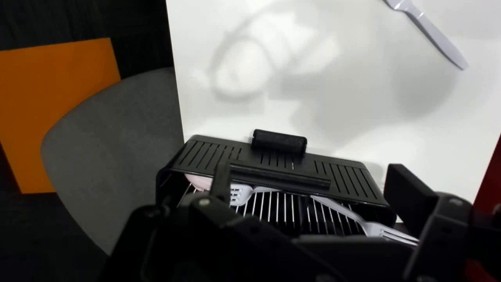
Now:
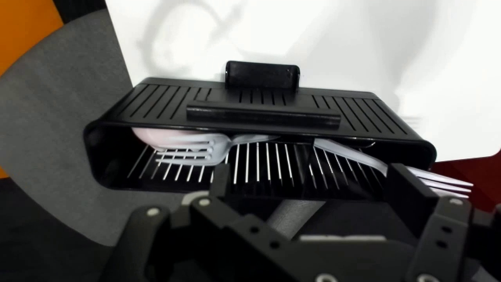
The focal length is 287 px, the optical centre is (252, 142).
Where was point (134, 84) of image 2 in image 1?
[185, 139]
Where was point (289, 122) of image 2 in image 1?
[294, 181]
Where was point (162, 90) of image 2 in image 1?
[206, 147]
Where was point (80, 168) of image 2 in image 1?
[116, 193]
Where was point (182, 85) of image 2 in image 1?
[220, 144]
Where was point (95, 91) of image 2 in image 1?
[141, 130]
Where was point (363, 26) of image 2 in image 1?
[355, 115]
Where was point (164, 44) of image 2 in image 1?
[211, 113]
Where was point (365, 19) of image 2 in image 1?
[357, 111]
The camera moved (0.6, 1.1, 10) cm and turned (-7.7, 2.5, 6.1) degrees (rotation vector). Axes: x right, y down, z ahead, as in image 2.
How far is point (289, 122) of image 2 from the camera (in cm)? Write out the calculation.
In image 1: (294, 181)
Lens distortion: small
Without the rotation = (294, 181) rotated by (7.7, -2.5, -6.1) degrees = (283, 138)
Shift in y = 138 - 122 = 16 px
Pixels from centre = 138 - 142 = -4 px
Depth = (focal length * move down - pixels from centre * move ahead) / shift = (287 * 1.1 - (-4) * 10) / 16 = (315.7 - (-40)) / 16 = 355.7 / 16 = 22.2 cm
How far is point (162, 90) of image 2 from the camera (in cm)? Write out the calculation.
In image 1: (206, 147)
Lens distortion: small
Without the rotation = (206, 147) rotated by (7.7, -2.5, -6.1) degrees = (192, 114)
Shift in x = 192 - 162 = 30 px
Pixels from centre = 192 - 252 = -60 px
Depth = (focal length * move right - pixels from centre * move ahead) / shift = (287 * 0.6 - (-60) * 10) / 30 = (172.2 - (-600)) / 30 = 772.2 / 30 = 25.7 cm
